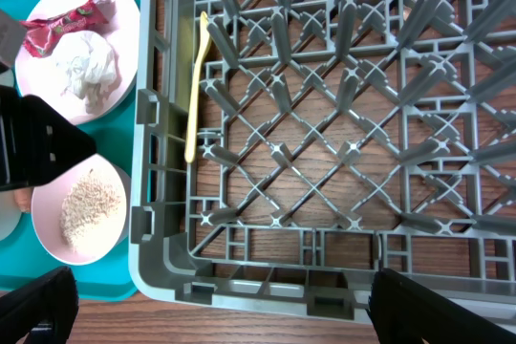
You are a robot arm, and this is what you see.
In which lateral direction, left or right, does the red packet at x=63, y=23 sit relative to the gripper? Left.
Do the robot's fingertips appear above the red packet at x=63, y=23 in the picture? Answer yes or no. No.
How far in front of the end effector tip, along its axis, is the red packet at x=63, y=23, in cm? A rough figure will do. 32 cm.
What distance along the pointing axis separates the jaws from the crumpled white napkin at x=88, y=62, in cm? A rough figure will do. 30 cm.
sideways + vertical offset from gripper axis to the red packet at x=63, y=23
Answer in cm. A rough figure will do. Left: 18 cm, then up: 8 cm.
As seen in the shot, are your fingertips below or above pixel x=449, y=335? Above.
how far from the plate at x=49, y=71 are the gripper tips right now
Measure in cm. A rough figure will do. 41 cm.
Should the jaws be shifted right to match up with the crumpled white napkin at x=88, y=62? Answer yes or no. No.
